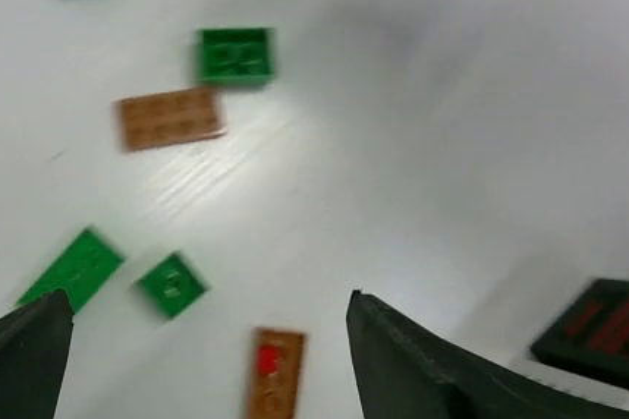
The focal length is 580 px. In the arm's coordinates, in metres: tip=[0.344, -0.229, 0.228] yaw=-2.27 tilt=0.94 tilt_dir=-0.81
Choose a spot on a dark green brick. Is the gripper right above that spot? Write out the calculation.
Dark green brick: pixel (235, 56)
Going straight down, the gripper lands at: (173, 285)
Offset right in the image ≈ 0.038 m
Offset up in the image ≈ 0.141 m
Image right, in the arm's axes = (cos(yaw), sin(yaw)) = (cos(-2.27), sin(-2.27)) = (-0.644, -0.765)
Image up, in the arm's axes = (-sin(yaw), cos(yaw)) = (0.765, -0.644)
Move = offset right × image right + offset up × image up = 0.038 × (-0.644, -0.765) + 0.141 × (0.765, -0.644) = (0.083, -0.120) m
Target = tip + move = (0.344, -0.229) + (0.083, -0.120) = (0.427, -0.349) m
Distance to move = √(0.083² + (-0.120)²) = 0.146 m
Lined up (within 0.02 m)? 0.146 ≥ 0.02, so no
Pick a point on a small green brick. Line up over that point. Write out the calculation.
Small green brick: pixel (88, 261)
Going straight down, the gripper lands at: (173, 285)
Offset right in the image ≈ -0.051 m
Offset up in the image ≈ 0.015 m
Image right, in the arm's axes = (cos(yaw), sin(yaw)) = (cos(-2.27), sin(-2.27)) = (-0.644, -0.765)
Image up, in the arm's axes = (-sin(yaw), cos(yaw)) = (0.765, -0.644)
Move = offset right × image right + offset up × image up = -0.051 × (-0.644, -0.765) + 0.015 × (0.765, -0.644) = (0.044, 0.029) m
Target = tip + move = (0.344, -0.229) + (0.044, 0.029) = (0.388, -0.200) m
Distance to move = √(0.044² + 0.029²) = 0.053 m
Lined up already (within 0.02 m)? 0.053 ≥ 0.02, so no
